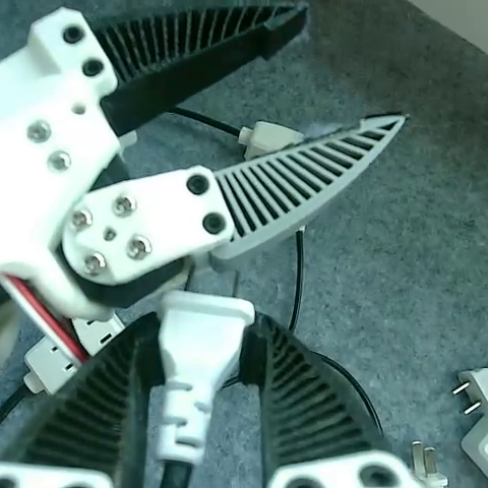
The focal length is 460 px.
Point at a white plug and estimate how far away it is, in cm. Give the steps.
Location: (268, 137)
Endpoints: (241, 145), (289, 129)
Span in the image = √((289 − 241)² + (145 − 129)²) = 51 px
Physical span ≈ 3.3 cm
Depth = focal length × physical span ÷ span in the image = 460 × 3.3 ÷ 51 = 29.8 cm
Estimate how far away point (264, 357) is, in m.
0.115
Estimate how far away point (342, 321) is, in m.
0.284
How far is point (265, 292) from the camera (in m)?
0.282
